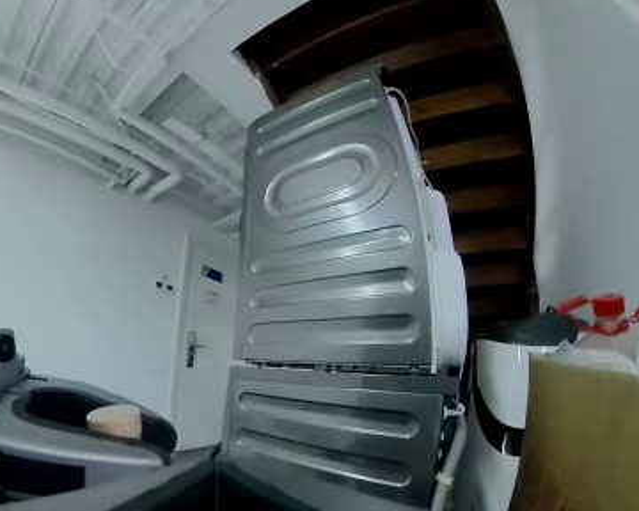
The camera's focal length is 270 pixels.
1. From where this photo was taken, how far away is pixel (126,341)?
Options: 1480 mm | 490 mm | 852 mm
1480 mm
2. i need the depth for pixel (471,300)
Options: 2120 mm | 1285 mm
2120 mm
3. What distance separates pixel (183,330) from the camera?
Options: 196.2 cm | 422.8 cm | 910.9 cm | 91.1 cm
196.2 cm
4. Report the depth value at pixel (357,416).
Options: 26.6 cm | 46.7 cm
46.7 cm
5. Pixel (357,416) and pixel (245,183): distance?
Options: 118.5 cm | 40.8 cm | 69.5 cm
69.5 cm
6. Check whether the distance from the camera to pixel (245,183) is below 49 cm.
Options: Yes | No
No
